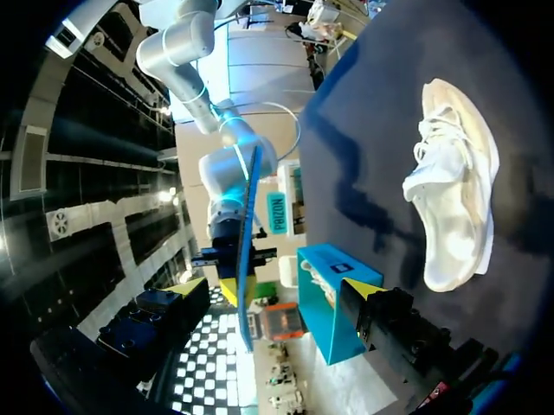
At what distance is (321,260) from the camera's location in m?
0.555

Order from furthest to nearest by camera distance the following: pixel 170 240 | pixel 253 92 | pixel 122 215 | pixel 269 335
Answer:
pixel 170 240, pixel 122 215, pixel 269 335, pixel 253 92

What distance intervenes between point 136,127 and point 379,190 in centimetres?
705.2

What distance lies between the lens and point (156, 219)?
6.034m

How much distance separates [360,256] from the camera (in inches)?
19.37

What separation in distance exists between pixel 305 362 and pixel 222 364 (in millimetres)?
3279

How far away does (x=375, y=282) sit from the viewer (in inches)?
15.00

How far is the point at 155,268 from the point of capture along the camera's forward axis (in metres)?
5.619

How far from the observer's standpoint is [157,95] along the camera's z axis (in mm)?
5080

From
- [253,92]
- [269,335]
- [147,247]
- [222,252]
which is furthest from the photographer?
[147,247]

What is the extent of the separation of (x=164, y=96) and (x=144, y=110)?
4.405 ft

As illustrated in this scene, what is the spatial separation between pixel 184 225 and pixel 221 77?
7268 mm

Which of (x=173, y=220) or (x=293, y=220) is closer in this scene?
(x=293, y=220)

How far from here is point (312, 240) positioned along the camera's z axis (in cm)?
93.6

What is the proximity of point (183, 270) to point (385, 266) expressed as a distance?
357.75 inches

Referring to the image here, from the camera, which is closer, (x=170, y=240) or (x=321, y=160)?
(x=321, y=160)

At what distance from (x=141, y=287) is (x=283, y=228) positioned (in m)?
5.924

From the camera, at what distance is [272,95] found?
1.919m

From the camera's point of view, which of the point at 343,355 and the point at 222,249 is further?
the point at 343,355

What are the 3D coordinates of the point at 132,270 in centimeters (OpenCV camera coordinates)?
(-462.4, 188.2, 435.6)

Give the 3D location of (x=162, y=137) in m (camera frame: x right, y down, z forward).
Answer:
(-4.664, -3.104, 6.065)

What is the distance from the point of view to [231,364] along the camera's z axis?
4.983 m

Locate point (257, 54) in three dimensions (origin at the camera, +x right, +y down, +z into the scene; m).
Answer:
(-0.239, -2.138, 1.795)
